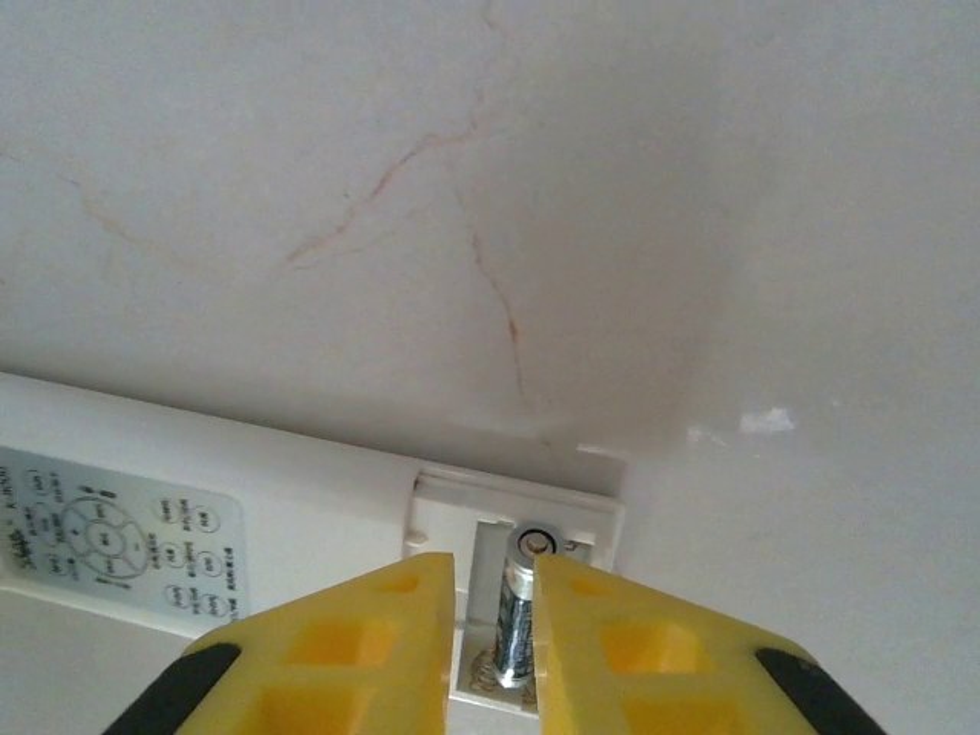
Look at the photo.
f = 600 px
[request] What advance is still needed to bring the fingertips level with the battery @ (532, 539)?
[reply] 13 mm
